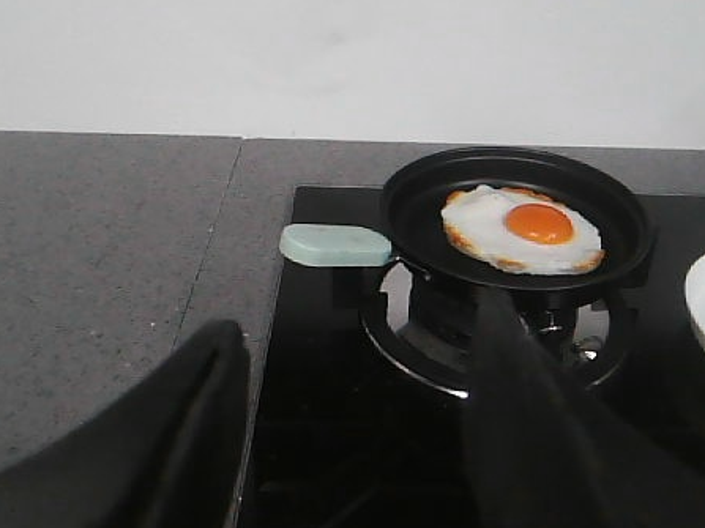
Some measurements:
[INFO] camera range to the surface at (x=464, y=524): 0.396m
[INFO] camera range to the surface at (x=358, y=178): 0.690m
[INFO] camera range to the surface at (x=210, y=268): 0.576m
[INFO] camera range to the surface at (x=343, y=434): 0.444m
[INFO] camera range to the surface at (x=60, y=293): 0.549m
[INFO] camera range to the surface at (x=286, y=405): 0.460m
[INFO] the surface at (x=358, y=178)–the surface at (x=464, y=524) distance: 0.362m
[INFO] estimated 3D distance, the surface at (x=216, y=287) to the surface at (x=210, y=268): 0.025m
